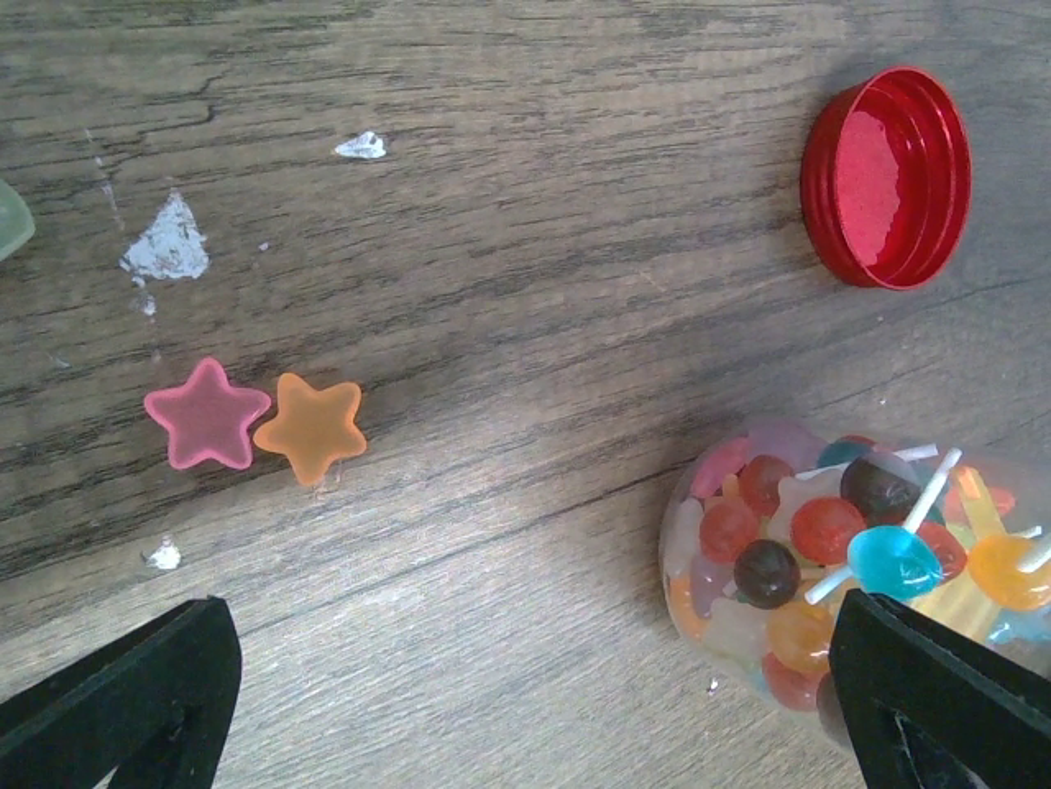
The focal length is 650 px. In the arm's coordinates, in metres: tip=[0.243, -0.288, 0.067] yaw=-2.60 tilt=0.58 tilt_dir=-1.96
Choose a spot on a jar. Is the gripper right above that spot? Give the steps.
Jar: pixel (793, 513)
Where the gripper would land: (416, 530)
Offset right in the picture ≈ 0.073 m
Offset up in the picture ≈ 0.004 m
Picture right, in the arm's axes = (cos(yaw), sin(yaw)) = (cos(-2.60), sin(-2.60)) = (-0.857, -0.516)
Picture up, in the arm's axes = (-sin(yaw), cos(yaw)) = (0.516, -0.857)
Move = offset right × picture right + offset up × picture up = 0.073 × (-0.857, -0.516) + 0.004 × (0.516, -0.857) = (-0.060, -0.041) m
Goal = tip + move = (0.243, -0.288) + (-0.060, -0.041) = (0.183, -0.329) m
Length of the move = √((-0.060)² + (-0.041)²) = 0.073 m
Lined up (within 0.02 m)? 0.073 ≥ 0.02, so no
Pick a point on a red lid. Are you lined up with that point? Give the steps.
Red lid: pixel (884, 184)
Where the gripper would land: (416, 530)
Offset right in the picture ≈ 0.157 m
Offset up in the picture ≈ 0.091 m
Picture right, in the arm's axes = (cos(yaw), sin(yaw)) = (cos(-2.60), sin(-2.60)) = (-0.857, -0.516)
Picture up, in the arm's axes = (-sin(yaw), cos(yaw)) = (0.516, -0.857)
Move = offset right × picture right + offset up × picture up = 0.157 × (-0.857, -0.516) + 0.091 × (0.516, -0.857) = (-0.088, -0.159) m
Goal = tip + move = (0.243, -0.288) + (-0.088, -0.159) = (0.155, -0.447) m
Length of the move = √((-0.088)² + (-0.159)²) = 0.182 m
Lined up (within 0.02 m)? 0.182 ≥ 0.02, so no
